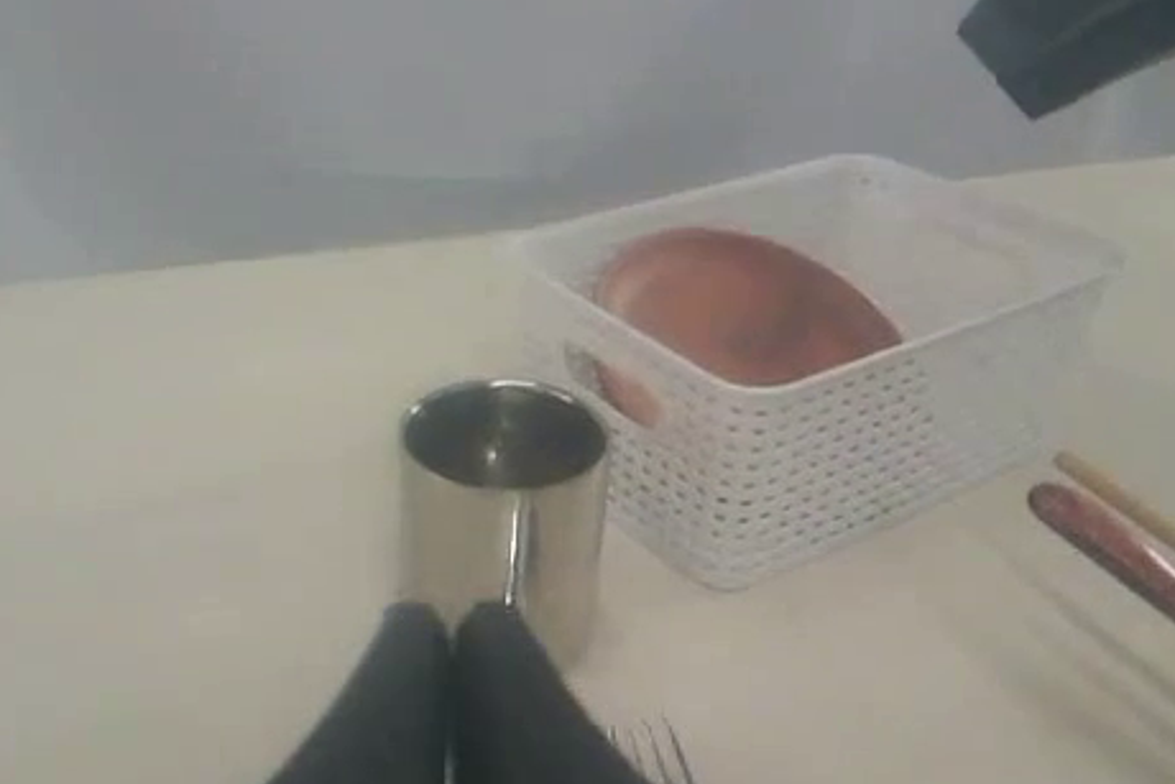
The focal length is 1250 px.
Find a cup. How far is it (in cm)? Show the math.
Position in the image: (501, 453)
Edges: (403, 520), (602, 524)
Span in pixels = √((602 - 403)² + (524 - 520)²) = 199 px
Real span ≈ 6.0 cm
Distance from the camera = focal length × real span / span in pixels = 1250 × 6.0 / 199 = 37.7 cm
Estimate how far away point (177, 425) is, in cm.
52.9
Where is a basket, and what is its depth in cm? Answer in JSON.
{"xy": [747, 483], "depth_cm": 41.4}
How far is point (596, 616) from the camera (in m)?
0.424
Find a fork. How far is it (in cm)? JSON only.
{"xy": [650, 744], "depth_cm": 37.7}
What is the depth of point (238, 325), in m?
0.609
